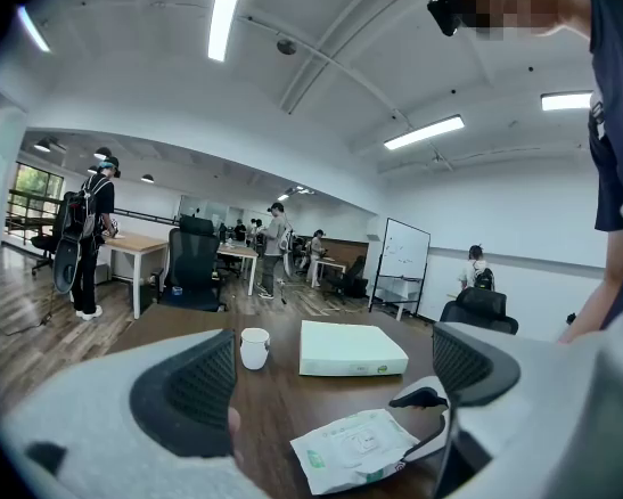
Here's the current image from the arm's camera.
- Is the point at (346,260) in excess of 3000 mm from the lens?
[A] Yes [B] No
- [A]
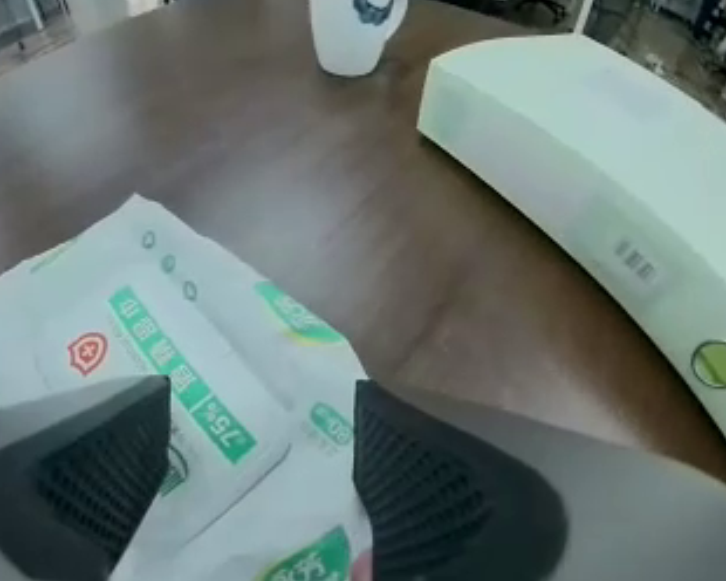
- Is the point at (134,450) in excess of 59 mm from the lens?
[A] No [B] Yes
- [B]
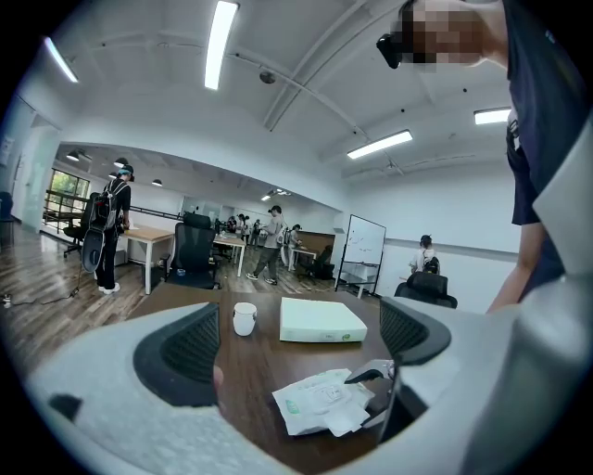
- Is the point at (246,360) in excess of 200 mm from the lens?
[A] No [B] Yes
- [B]
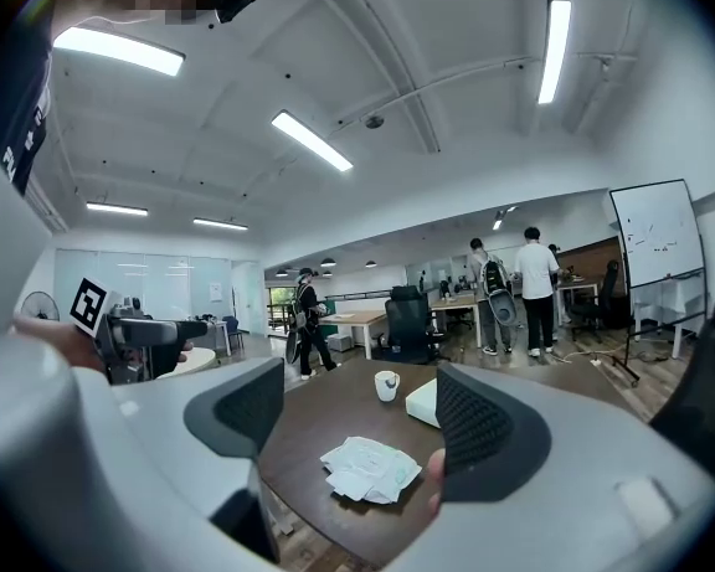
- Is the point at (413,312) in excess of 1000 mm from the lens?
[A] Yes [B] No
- [A]
